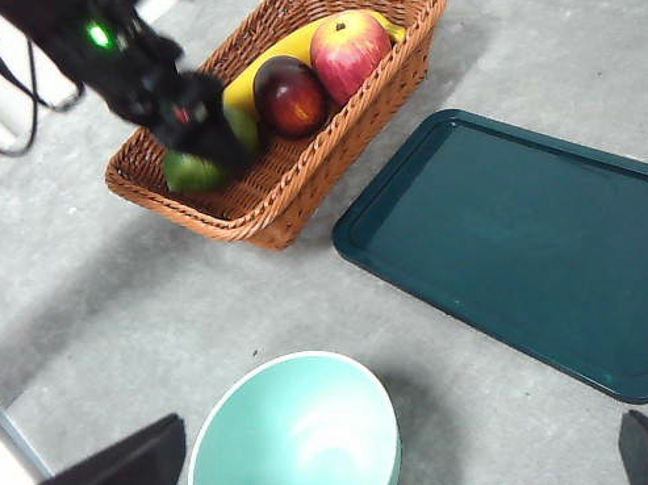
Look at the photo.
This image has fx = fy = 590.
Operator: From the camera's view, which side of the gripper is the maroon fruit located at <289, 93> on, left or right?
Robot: left
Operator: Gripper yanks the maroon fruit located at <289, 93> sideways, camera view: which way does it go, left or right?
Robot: right
